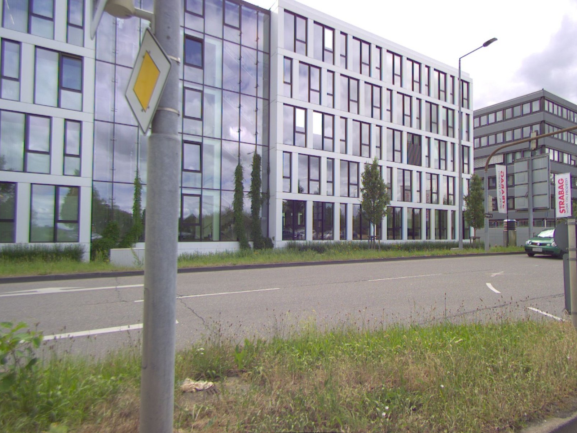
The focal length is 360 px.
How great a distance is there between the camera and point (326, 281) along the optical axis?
915cm

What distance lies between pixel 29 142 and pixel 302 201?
20.4 meters

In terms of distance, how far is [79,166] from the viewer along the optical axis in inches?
807

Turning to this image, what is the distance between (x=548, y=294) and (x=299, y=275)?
602 centimetres

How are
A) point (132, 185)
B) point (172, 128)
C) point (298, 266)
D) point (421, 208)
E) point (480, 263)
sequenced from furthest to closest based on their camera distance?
1. point (421, 208)
2. point (132, 185)
3. point (480, 263)
4. point (298, 266)
5. point (172, 128)

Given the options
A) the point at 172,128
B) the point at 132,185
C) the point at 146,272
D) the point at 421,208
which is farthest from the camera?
the point at 421,208

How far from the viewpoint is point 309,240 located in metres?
27.0

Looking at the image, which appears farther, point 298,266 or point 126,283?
point 298,266

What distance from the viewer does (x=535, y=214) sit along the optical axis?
48477 millimetres

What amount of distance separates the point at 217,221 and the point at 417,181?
2043 cm

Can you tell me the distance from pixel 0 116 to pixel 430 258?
2331 centimetres

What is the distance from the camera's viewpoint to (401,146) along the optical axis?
3335 cm

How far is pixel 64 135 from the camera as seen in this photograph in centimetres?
2036

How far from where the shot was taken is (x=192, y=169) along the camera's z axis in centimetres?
2487

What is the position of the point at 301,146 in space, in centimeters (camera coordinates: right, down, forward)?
(105, -526, 2772)

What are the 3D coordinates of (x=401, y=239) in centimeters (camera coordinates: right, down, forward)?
(1067, 207, 3286)

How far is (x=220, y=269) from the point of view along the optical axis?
11094 millimetres

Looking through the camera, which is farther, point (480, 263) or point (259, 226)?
point (259, 226)

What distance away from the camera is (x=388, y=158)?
107 ft

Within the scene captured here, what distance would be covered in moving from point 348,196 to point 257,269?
20.1 meters

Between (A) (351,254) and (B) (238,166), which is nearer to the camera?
(A) (351,254)

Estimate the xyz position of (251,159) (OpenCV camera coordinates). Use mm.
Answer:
(-2740, -4163, 27201)

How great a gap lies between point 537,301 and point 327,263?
7.04 m
